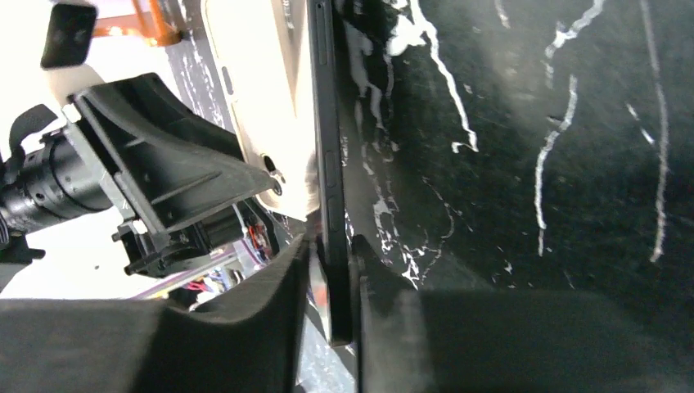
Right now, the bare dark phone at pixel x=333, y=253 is 2 centimeters from the gripper tips.
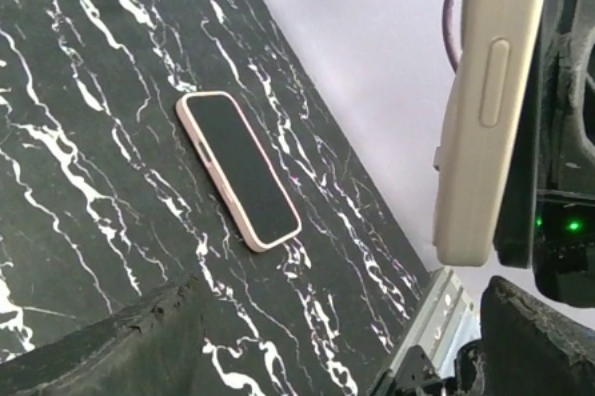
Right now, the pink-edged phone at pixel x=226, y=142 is 39 centimeters from the gripper tips.
